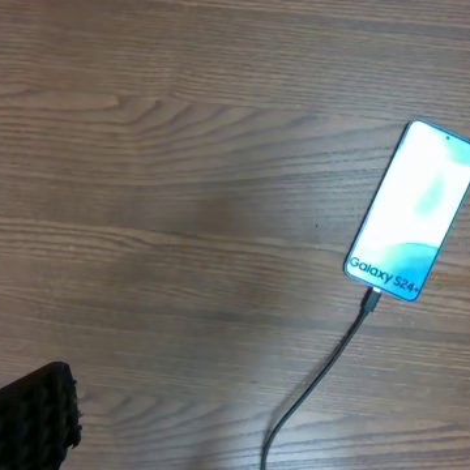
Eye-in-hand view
> In the approach direction, what's the distance between the fingertips and the phone at [432, 169], in cm? Roughly is fine.
Roughly 31 cm.
> What lateral correction lines the TCP up with the phone at [432, 169], in cm? Roughly is fine.
14 cm right.
